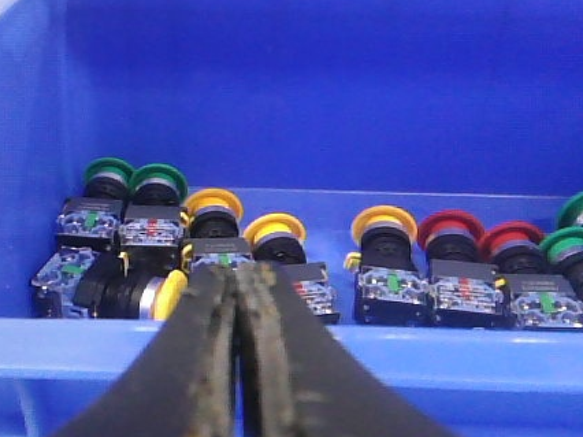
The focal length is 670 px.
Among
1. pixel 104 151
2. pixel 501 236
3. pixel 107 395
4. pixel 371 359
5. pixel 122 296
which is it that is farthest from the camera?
pixel 104 151

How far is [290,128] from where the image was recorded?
0.449m

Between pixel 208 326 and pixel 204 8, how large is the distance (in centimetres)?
33.7

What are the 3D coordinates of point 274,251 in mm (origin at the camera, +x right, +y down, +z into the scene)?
(-10, 18, 382)

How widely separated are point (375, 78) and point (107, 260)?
20.5cm

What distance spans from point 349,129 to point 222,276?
349mm

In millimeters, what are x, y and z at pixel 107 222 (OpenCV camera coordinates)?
(-106, 3, 383)

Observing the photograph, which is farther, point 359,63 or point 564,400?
point 359,63

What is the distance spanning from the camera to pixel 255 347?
9.5 cm

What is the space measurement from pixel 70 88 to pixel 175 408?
1.195 ft

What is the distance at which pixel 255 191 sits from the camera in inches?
18.61

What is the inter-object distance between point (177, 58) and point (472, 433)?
1.046ft

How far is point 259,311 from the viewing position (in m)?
0.102

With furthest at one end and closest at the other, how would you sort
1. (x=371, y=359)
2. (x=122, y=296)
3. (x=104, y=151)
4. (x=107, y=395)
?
(x=104, y=151) > (x=122, y=296) > (x=371, y=359) > (x=107, y=395)

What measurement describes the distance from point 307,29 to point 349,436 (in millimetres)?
370

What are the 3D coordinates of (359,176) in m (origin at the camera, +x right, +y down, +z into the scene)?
(0.047, -0.030, 0.473)

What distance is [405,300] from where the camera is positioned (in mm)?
358

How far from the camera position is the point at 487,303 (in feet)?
1.178

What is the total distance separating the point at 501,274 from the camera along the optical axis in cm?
38.1

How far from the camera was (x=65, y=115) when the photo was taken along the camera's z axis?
400mm

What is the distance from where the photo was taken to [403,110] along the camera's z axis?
1.467ft

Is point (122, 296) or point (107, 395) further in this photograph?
point (122, 296)

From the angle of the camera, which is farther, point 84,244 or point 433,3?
point 433,3
